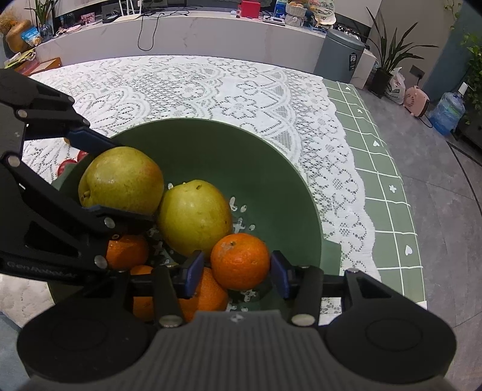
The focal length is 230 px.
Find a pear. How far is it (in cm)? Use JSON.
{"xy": [123, 178], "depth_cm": 13.6}
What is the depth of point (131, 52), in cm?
123.8
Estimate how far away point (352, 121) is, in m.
0.364
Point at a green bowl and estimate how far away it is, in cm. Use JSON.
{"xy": [275, 208], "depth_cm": 19.1}
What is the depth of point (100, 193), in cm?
12.9
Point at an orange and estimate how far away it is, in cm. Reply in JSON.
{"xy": [240, 257], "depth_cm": 13.0}
